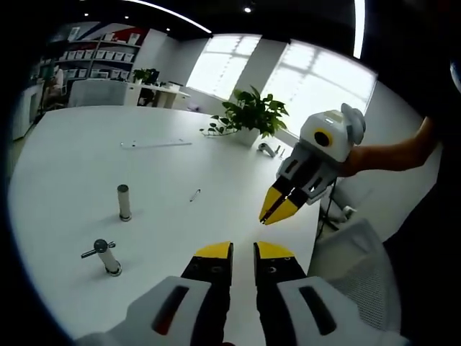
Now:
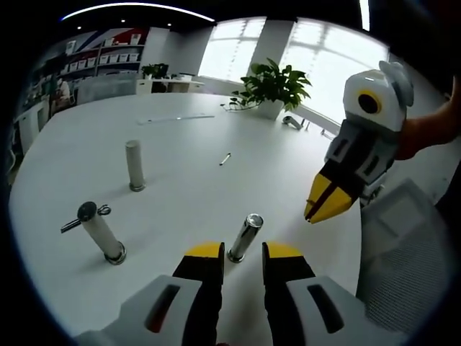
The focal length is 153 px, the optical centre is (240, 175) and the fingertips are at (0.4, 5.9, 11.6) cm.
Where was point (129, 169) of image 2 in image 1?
[119, 203]
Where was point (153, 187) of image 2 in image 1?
[138, 219]
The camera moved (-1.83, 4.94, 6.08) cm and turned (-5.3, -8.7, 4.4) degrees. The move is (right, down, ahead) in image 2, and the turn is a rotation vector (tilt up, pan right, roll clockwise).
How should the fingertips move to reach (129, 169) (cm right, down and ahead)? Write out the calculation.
Match in image 1: (119, 203)
Lens distortion: too large to triangulate
Depth ≈ 15.2 cm
Right of the camera ≈ -13.8 cm
Down from the camera ≈ -0.9 cm
From the fingertips = (right, down, depth) - fingertips = (-13.8, -0.9, 15.2) - (0.4, 5.9, 11.6) = (-14.2, -6.8, 3.6) cm
Between the fingers? no
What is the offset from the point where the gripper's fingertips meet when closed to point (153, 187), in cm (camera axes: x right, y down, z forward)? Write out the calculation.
Match in image 1: (138, 219)
Lens distortion: too large to triangulate
Depth ≈ 18.5 cm
Right of the camera ≈ -12.1 cm
Down from the camera ≈ 1.6 cm
From the fingertips = (right, down, depth) - fingertips = (-12.1, 1.6, 18.5) - (0.4, 5.9, 11.6) = (-12.5, -4.3, 6.9) cm
Between the fingers? no
